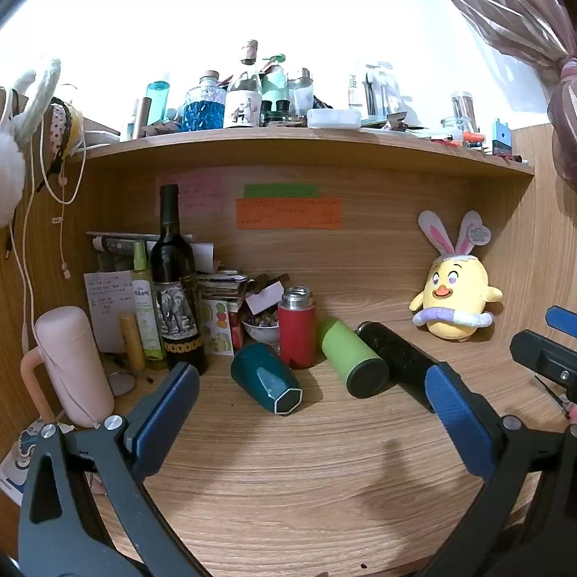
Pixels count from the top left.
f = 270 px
Query: Once the photo is flipped top to bottom, which side of the frame holds the yellow chick plush at (457, 291), left or right?
Result: right
Query: From the camera's view, which way should the yellow chick plush at (457, 291) be slid if it is meant to get closer to the green cup at (356, 363) sideways: right or left?
Result: left
